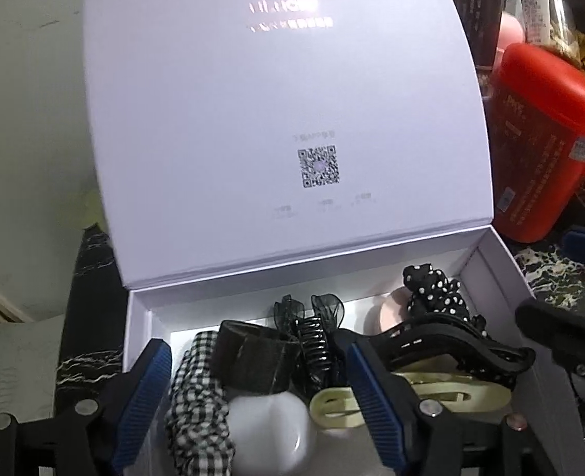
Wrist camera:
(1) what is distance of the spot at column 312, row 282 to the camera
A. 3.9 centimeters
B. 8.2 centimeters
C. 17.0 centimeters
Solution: C
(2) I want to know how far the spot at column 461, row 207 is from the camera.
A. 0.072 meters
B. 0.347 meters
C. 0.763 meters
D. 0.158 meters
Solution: D
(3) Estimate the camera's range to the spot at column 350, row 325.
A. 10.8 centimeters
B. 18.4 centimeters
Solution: B
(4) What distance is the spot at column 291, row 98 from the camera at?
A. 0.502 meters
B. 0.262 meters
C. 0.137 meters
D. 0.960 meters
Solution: C
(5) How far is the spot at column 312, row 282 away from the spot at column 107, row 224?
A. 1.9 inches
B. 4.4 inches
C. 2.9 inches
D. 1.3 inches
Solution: B
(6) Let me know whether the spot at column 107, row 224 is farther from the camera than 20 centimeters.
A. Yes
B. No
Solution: B
